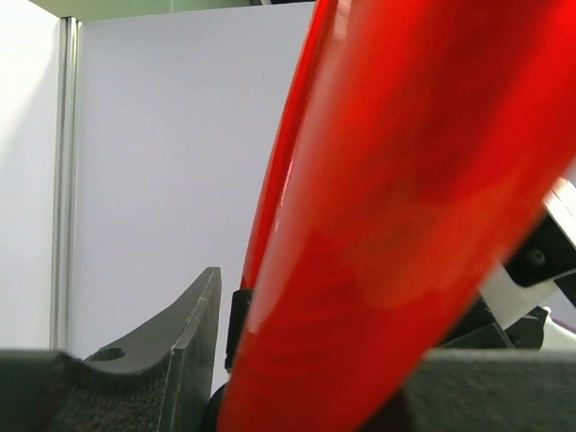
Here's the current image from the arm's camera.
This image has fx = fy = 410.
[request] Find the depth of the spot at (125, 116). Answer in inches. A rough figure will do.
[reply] It's about 31 inches away.
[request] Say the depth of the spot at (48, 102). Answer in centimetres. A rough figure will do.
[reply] Close to 75 centimetres.
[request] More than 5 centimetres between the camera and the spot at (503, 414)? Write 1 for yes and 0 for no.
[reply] 0
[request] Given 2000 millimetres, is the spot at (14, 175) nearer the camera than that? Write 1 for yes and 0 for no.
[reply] 1
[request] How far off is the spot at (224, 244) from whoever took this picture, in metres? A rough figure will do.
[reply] Roughly 0.77 metres from the viewpoint.
